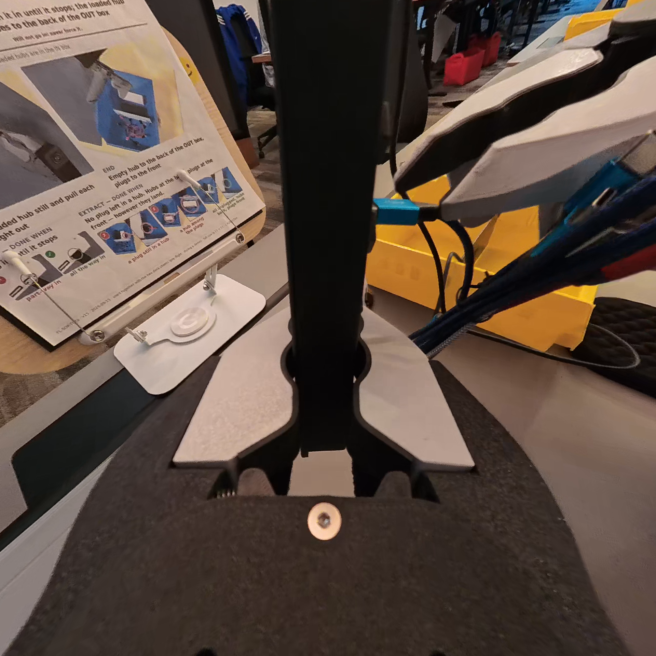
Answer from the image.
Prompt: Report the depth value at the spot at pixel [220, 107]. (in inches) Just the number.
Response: 29.4

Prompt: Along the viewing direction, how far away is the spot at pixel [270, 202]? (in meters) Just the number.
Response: 2.316

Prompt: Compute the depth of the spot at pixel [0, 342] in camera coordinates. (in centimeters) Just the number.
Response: 24.5

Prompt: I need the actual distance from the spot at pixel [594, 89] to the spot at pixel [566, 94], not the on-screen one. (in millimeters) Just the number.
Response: 10

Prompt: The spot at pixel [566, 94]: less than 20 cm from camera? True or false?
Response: true

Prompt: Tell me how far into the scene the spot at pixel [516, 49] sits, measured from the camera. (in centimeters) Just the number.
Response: 393.3

